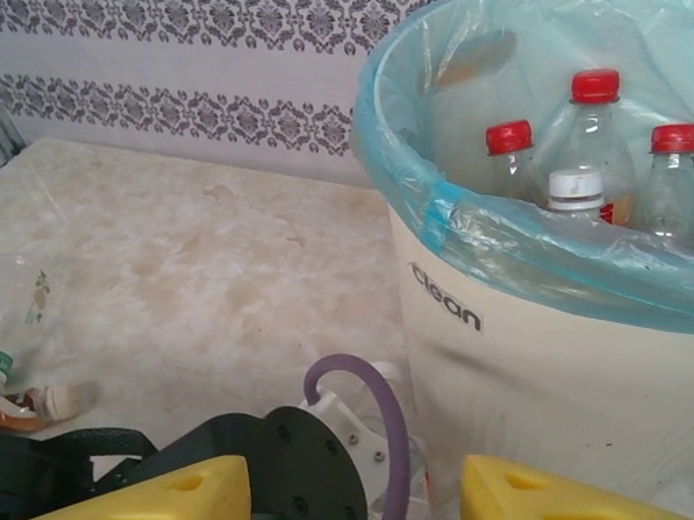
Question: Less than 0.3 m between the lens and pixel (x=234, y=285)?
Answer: Nope.

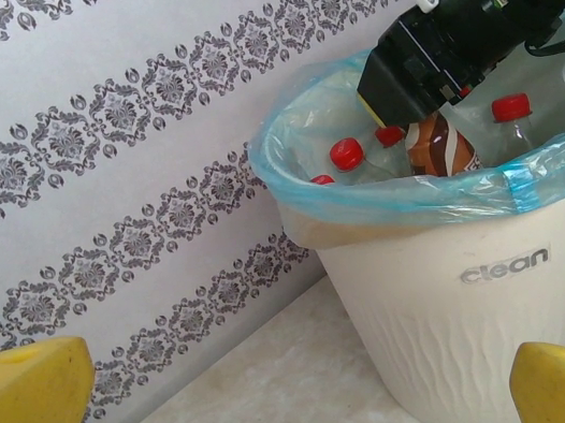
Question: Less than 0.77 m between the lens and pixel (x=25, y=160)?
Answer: Yep.

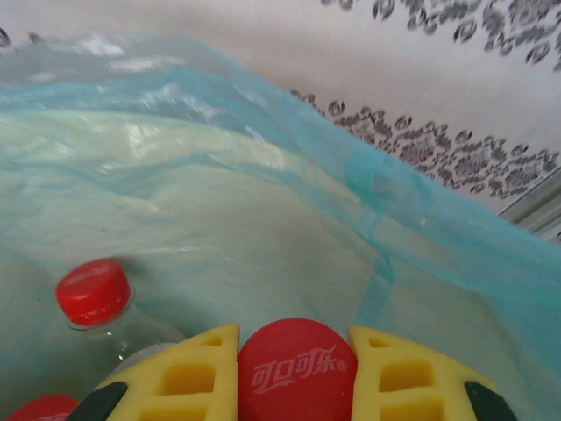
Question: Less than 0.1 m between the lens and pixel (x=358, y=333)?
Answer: Yep.

